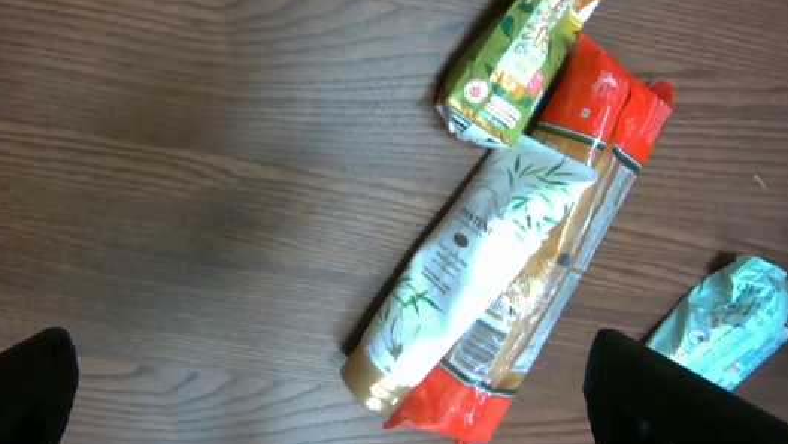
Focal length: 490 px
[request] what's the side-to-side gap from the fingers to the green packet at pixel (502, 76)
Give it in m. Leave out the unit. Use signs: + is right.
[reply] 0.112
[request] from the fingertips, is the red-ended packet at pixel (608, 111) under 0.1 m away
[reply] nope
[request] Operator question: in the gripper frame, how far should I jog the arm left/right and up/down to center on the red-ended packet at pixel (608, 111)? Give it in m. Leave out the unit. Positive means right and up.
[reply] [0.183, -0.021]
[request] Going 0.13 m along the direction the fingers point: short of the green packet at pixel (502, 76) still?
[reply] yep
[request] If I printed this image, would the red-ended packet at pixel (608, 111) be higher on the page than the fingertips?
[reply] yep
